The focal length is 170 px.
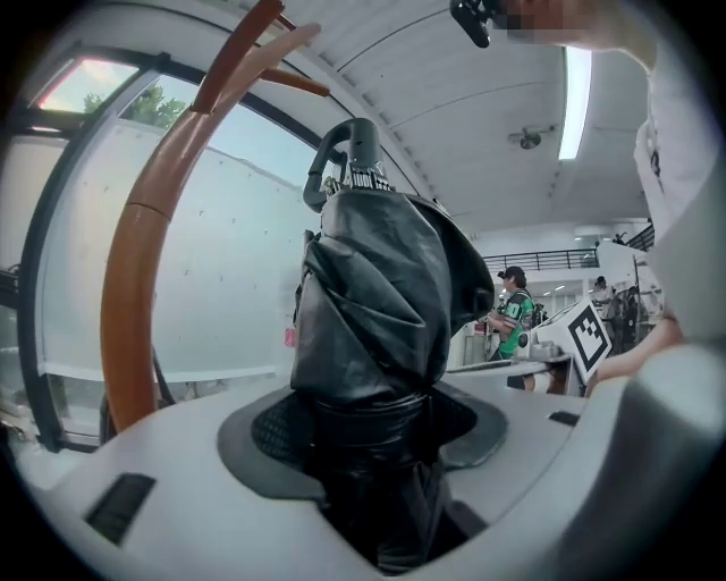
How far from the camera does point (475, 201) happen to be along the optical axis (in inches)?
84.09

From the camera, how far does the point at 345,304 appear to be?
0.075 metres

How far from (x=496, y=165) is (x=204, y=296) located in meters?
2.844

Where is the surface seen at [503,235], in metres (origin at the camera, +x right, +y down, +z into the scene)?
(2.993, -1.197, 2.944)

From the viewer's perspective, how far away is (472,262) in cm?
8.7

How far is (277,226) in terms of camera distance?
3.177 feet

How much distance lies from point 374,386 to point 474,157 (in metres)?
2.364

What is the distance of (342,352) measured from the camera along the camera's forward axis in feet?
0.240

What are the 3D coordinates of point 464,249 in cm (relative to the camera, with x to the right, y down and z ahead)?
(5.7, -2.4, 8.6)

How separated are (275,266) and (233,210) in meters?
0.400

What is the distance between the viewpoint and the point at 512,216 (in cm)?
225.4

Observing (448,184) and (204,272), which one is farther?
(448,184)

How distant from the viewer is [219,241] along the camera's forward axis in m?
0.713

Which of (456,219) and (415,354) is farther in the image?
(456,219)

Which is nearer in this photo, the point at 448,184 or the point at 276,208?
the point at 276,208

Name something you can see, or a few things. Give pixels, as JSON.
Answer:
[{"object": "tall brown wooden coat rack", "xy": [136, 262]}]

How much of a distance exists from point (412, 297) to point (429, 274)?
14 millimetres

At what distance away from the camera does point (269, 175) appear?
0.901 meters
